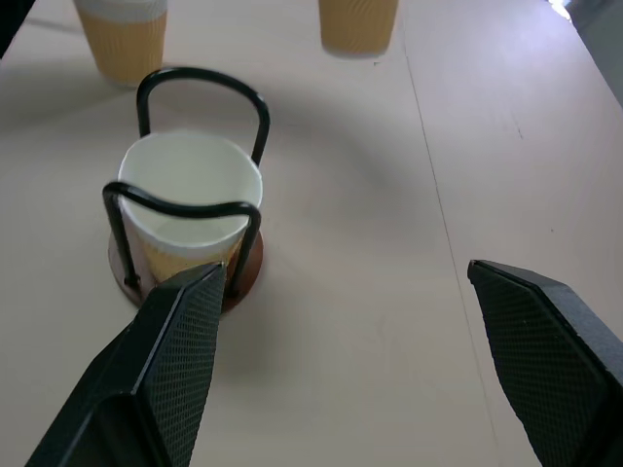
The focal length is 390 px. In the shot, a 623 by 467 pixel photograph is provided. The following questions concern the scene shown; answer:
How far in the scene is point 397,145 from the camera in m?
0.406

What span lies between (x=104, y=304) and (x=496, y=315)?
0.241 metres

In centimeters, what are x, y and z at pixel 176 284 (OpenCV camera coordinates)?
(-2.7, 1.0, 7.9)

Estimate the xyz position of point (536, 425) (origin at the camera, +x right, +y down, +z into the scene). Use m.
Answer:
(0.045, 0.037, 0.074)

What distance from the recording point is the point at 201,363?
83mm

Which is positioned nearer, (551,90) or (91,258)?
(91,258)

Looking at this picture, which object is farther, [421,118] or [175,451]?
[421,118]

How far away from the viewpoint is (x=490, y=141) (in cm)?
46.5

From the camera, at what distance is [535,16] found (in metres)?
0.694

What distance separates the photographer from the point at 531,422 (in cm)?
7.6

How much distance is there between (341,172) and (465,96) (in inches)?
9.86

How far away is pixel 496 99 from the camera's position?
51.8cm

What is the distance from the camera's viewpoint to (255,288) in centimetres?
28.1

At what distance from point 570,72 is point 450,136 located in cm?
36.5

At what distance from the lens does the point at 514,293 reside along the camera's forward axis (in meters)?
0.081

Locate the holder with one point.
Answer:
(200, 78)

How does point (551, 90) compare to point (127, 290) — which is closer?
point (127, 290)

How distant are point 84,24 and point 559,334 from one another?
34.9 centimetres
